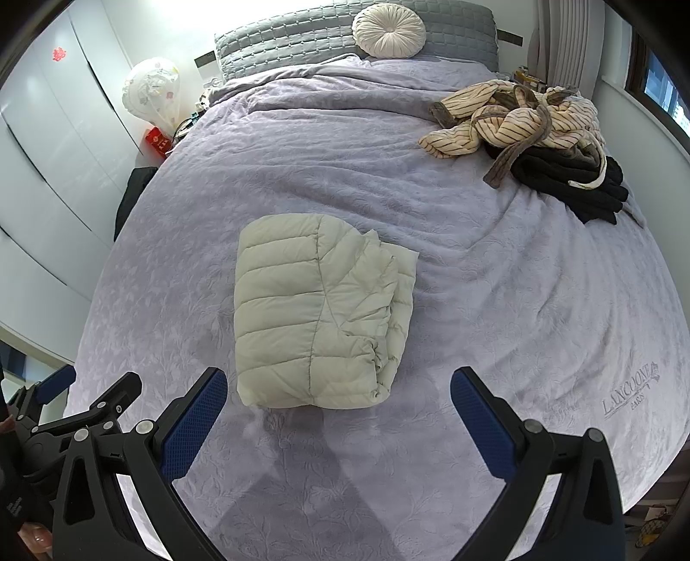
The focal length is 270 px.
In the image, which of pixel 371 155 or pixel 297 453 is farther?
pixel 371 155

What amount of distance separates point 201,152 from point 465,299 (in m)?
0.96

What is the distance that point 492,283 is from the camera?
1.186 feet

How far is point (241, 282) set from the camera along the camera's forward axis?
1.148ft

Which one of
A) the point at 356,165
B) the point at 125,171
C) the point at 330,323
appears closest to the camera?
the point at 330,323

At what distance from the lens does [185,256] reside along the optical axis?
20.17 inches

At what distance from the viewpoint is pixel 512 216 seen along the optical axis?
40.8 cm

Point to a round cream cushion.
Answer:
(387, 33)

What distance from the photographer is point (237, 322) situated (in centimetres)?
32.5

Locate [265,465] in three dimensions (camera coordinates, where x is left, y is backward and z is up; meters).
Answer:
(0.098, -0.293, -0.230)

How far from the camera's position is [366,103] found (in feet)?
2.31

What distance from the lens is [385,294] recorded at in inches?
12.42

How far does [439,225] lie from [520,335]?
0.24m

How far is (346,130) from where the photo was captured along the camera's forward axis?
67.6cm

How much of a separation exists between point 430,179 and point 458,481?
1.818 ft

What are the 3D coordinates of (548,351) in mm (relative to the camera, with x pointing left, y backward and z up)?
(-311, -293, -86)

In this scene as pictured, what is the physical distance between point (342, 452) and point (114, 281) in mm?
682

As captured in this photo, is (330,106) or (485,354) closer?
(485,354)
